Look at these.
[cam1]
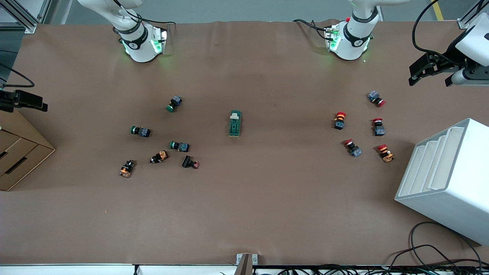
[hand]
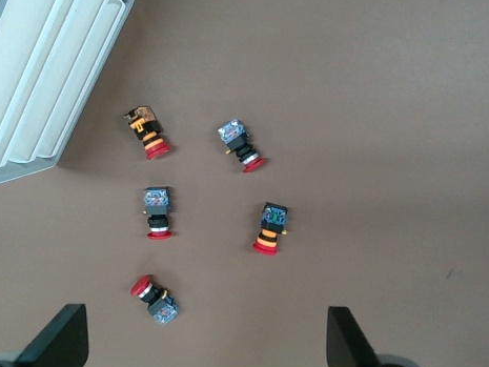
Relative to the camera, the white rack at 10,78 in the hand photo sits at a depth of 14.9 inches.
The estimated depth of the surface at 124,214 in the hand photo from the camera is 25.3 inches.
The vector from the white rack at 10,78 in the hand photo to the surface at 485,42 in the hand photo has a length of 24.9 inches.
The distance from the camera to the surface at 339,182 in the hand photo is 25.2 inches.
